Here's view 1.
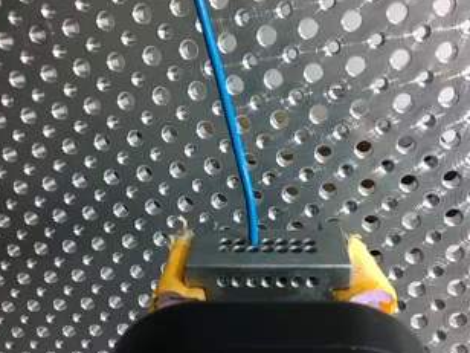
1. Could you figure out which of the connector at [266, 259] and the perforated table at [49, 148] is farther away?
The perforated table
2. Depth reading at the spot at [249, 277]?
Approximately 11.2 centimeters
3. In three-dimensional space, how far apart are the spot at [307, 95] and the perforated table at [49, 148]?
Approximately 14.9 centimeters
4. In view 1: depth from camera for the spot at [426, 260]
Approximately 23.7 centimeters
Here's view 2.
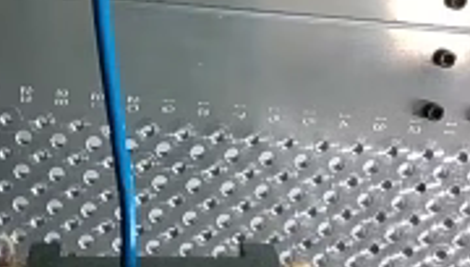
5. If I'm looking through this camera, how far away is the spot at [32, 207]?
Approximately 44.6 centimeters
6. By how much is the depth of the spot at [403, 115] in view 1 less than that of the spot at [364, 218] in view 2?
25.4 centimeters
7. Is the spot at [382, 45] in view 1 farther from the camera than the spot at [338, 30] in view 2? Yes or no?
No
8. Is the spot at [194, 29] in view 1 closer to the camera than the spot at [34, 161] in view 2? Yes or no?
Yes
